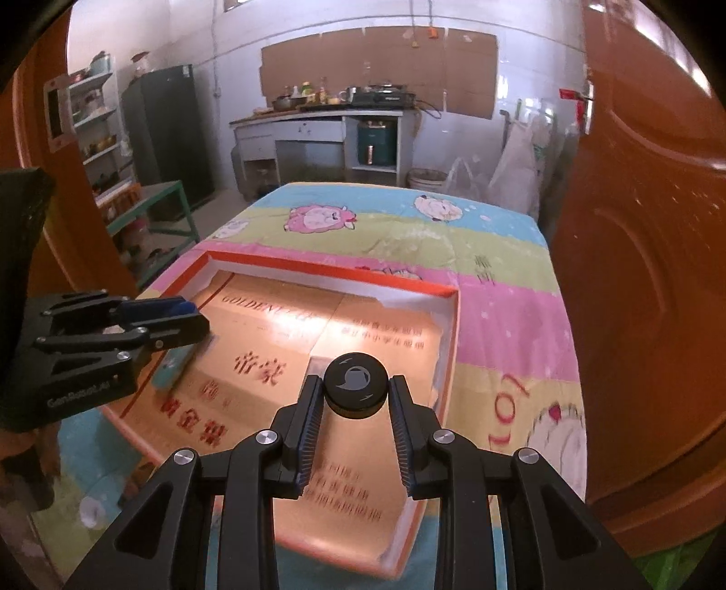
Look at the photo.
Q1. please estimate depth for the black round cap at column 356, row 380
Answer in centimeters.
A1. 12.1 centimetres

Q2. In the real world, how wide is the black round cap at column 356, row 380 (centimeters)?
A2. 2.8 centimetres

